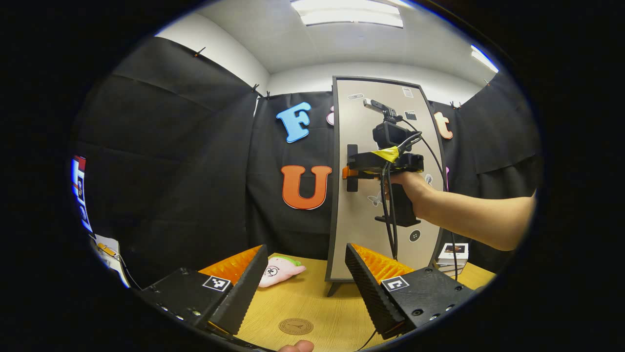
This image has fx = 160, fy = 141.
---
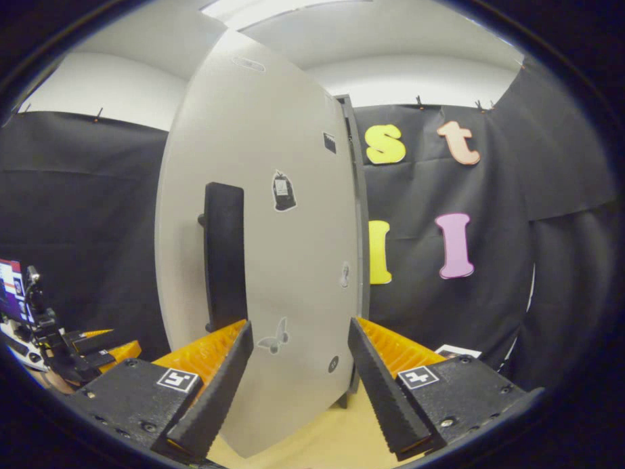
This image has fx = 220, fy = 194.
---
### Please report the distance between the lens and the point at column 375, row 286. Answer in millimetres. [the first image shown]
71mm

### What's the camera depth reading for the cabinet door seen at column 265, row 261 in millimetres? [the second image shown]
224mm

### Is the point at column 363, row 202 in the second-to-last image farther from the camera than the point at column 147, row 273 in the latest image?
no

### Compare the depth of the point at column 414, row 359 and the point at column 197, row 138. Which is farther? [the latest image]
the point at column 197, row 138

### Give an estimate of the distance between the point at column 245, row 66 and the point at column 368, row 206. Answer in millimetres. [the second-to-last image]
2244mm

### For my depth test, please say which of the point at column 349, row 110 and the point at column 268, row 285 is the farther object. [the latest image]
the point at column 349, row 110

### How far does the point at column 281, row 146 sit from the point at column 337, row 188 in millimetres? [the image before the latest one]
743mm

